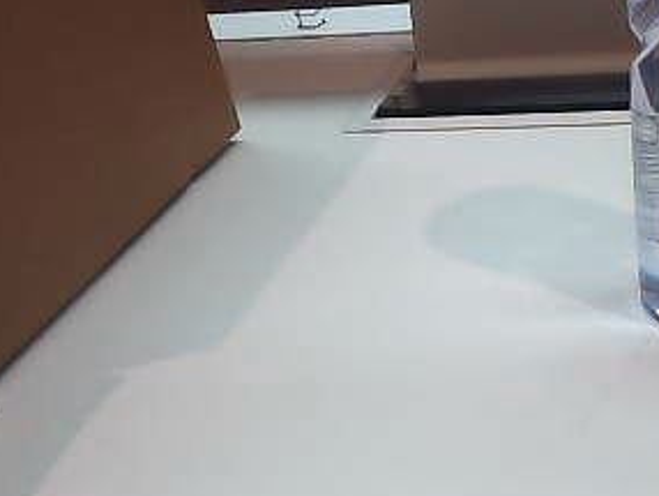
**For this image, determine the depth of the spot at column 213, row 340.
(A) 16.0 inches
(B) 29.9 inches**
A

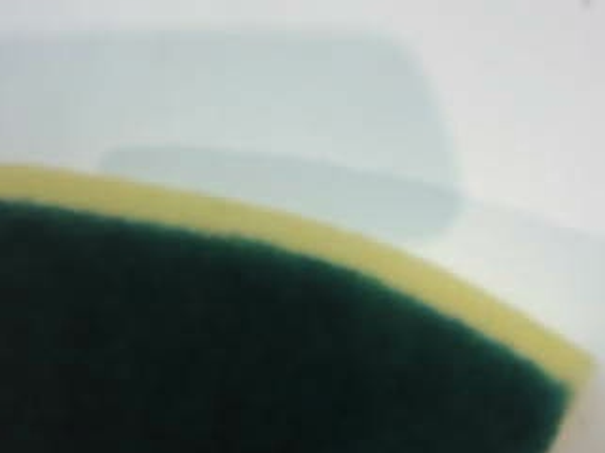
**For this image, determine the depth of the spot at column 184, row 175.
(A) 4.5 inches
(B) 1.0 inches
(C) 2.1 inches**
A

